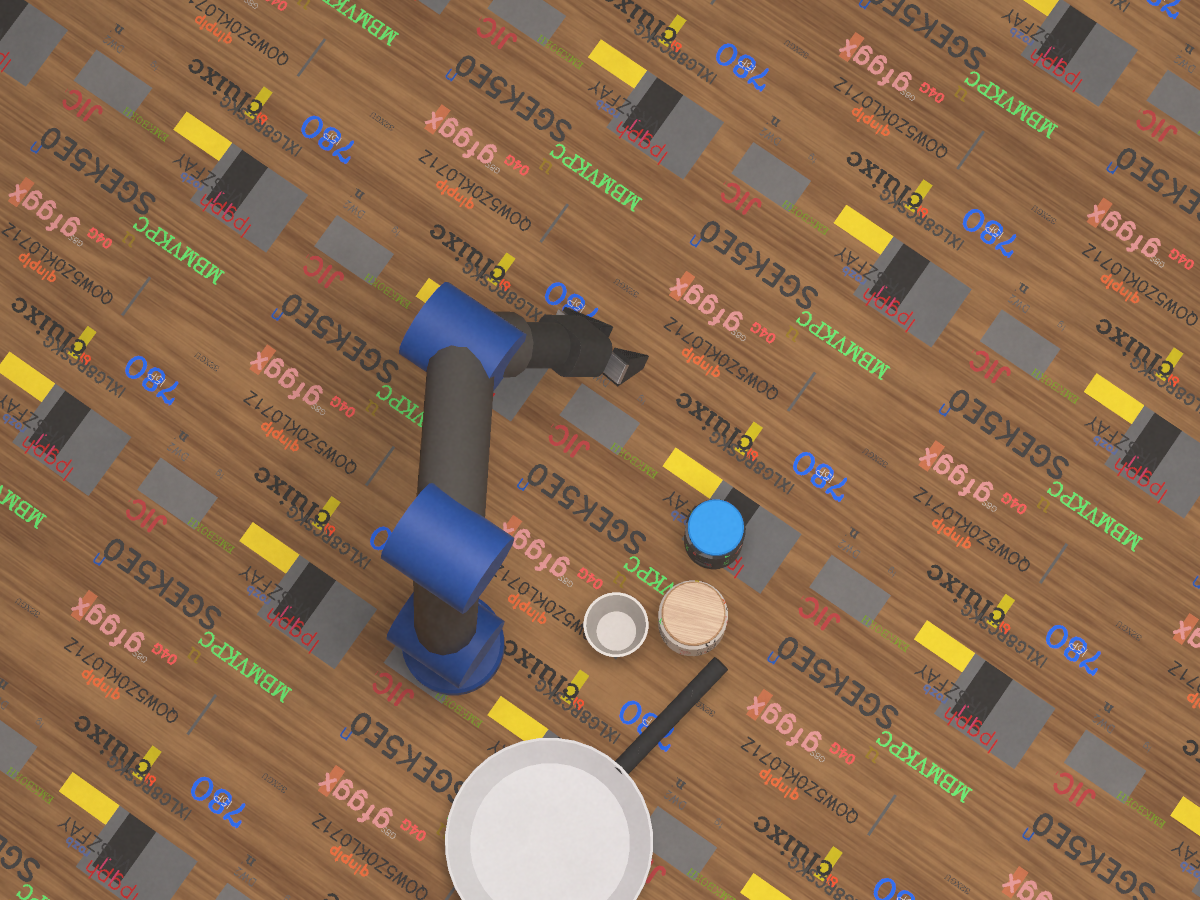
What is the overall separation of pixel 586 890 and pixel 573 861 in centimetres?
3.7

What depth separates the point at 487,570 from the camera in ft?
10.243

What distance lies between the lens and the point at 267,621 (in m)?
3.754

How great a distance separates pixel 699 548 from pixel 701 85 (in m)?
0.592

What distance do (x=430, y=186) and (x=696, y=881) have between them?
888 mm

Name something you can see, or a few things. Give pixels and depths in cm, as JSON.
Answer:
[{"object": "jar", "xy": [692, 618], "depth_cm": 363.9}, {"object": "cup", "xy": [616, 624], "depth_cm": 374.5}]

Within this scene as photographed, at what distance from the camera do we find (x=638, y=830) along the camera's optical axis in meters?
3.688

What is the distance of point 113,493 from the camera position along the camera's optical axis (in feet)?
12.400

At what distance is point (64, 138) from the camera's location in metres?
3.848

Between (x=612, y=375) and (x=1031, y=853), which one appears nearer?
(x=612, y=375)

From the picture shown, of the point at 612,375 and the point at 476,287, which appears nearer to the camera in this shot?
the point at 612,375

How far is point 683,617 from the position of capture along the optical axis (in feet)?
11.940

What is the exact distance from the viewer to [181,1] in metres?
3.873

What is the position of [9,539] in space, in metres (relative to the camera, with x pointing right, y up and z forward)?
(-0.699, -0.106, 3.772)

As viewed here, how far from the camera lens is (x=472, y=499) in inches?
124.67

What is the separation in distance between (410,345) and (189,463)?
1.936 feet

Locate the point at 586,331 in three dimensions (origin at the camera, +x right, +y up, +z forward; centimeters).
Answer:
(-1.5, 12.7, 342.4)
